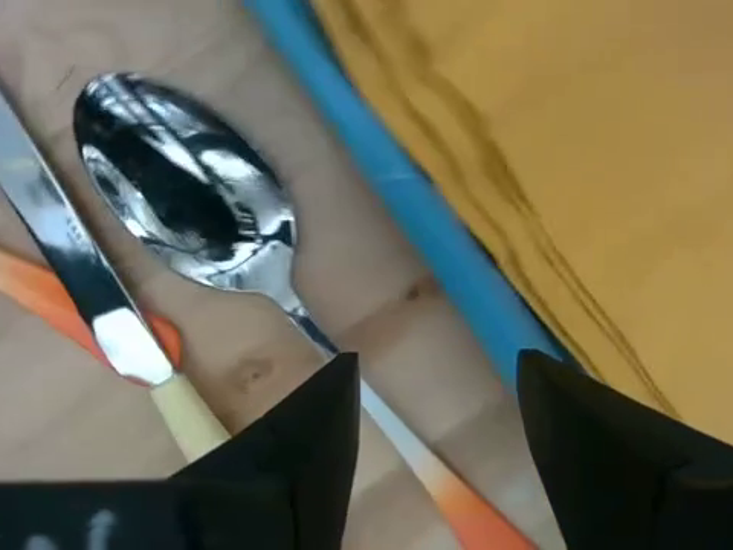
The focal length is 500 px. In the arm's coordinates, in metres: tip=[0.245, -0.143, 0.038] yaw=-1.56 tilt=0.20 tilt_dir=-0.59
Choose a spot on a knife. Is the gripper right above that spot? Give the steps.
Knife: at (29, 185)
Going straight down, the gripper lands at: (398, 305)
Error right in the image ≈ -0.113 m
Error up in the image ≈ 0.040 m
Image right, in the arm's axes = (cos(yaw), sin(yaw)) = (cos(-1.56), sin(-1.56)) = (0.011, -1.000)
Image up, in the arm's axes = (-sin(yaw), cos(yaw)) = (1.000, 0.011)
Move = error right * image right + error up * image up = -0.113 * (0.011, -1.000) + 0.040 * (1.000, 0.011) = (0.039, 0.113) m
New position = tip + move = (0.245, -0.143) + (0.039, 0.113) = (0.284, -0.030) m
Length of the move = sqrt(0.039^2 + 0.113^2) = 0.120 m
Lined up (within 0.02 m)? 0.120 >= 0.02, so no
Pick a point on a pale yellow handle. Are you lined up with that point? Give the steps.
Pale yellow handle: at (196, 428)
Going straight down, the gripper lands at: (398, 305)
Error right in the image ≈ -0.068 m
Error up in the image ≈ -0.040 m
Image right, in the arm's axes = (cos(yaw), sin(yaw)) = (cos(-1.56), sin(-1.56)) = (0.011, -1.000)
Image up, in the arm's axes = (-sin(yaw), cos(yaw)) = (1.000, 0.011)
Move = error right * image right + error up * image up = -0.068 * (0.011, -1.000) + (-0.040) * (1.000, 0.011) = (-0.041, 0.068) m
New position = tip + move = (0.245, -0.143) + (-0.041, 0.068) = (0.204, -0.075) m
Length of the move = sqrt((-0.041)^2 + 0.068^2) = 0.079 m
Lined up (within 0.02 m)? 0.079 >= 0.02, so no
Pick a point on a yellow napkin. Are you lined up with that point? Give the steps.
Yellow napkin: at (637, 135)
Going straight down, the gripper lands at: (398, 305)
Error right in the image ≈ 0.076 m
Error up in the image ≈ 0.055 m
Image right, in the arm's axes = (cos(yaw), sin(yaw)) = (cos(-1.56), sin(-1.56)) = (0.011, -1.000)
Image up, in the arm's axes = (-sin(yaw), cos(yaw)) = (1.000, 0.011)
Move = error right * image right + error up * image up = 0.076 * (0.011, -1.000) + 0.055 * (1.000, 0.011) = (0.056, -0.075) m
New position = tip + move = (0.245, -0.143) + (0.056, -0.075) = (0.301, -0.218) m
Length of the move = sqrt(0.056^2 + (-0.075)^2) = 0.094 m
Lined up (within 0.02 m)? 0.094 >= 0.02, so no
